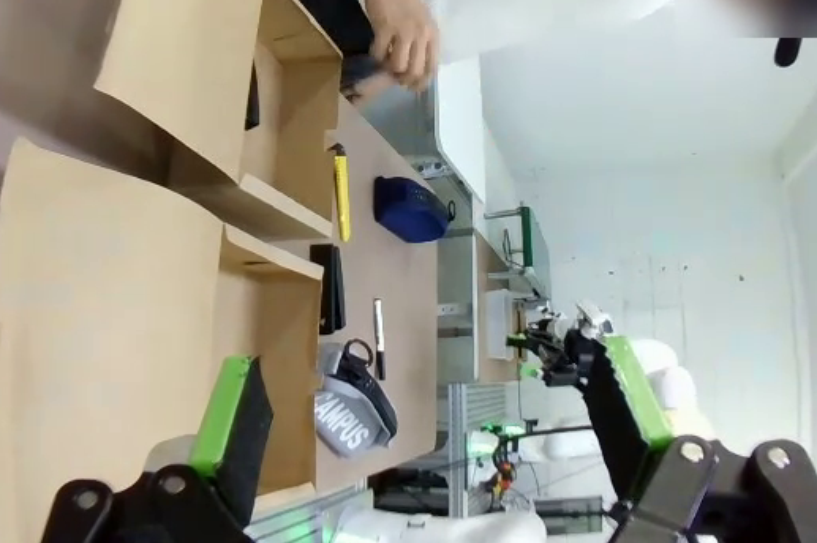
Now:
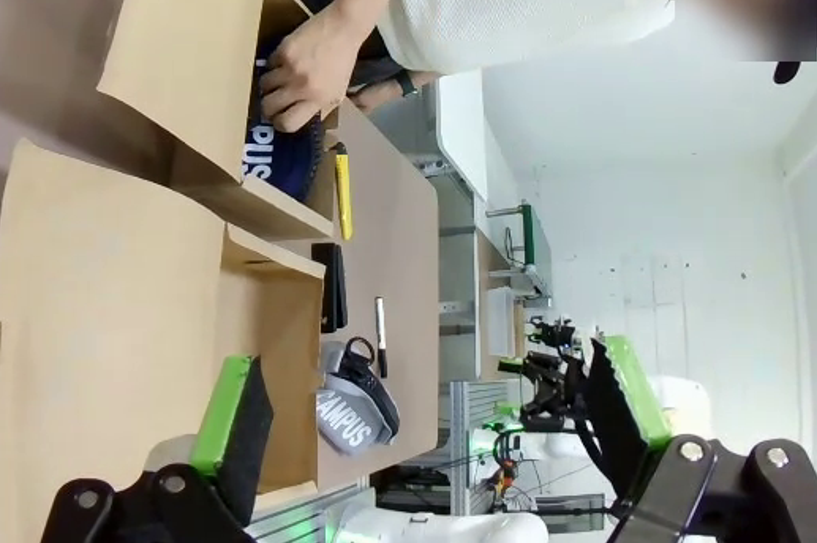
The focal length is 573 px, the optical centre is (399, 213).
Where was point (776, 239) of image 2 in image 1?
[775, 241]
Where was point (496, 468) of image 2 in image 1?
[494, 471]
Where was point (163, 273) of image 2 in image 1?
[161, 274]
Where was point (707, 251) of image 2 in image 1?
[705, 253]
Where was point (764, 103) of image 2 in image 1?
[762, 104]
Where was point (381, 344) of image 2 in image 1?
[379, 346]
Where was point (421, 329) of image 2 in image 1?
[419, 331]
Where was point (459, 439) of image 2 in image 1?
[457, 441]
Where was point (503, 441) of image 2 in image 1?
[501, 443]
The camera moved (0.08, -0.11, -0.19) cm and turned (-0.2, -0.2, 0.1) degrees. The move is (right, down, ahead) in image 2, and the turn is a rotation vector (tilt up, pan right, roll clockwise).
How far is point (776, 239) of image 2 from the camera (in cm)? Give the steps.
Same point in image 1: (775, 241)
Lens distortion: too large to triangulate
Estimated depth ≈ 312.7 cm
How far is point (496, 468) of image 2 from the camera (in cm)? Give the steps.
Same point in image 1: (494, 471)
Lens distortion: too large to triangulate
Estimated depth ≈ 211.1 cm
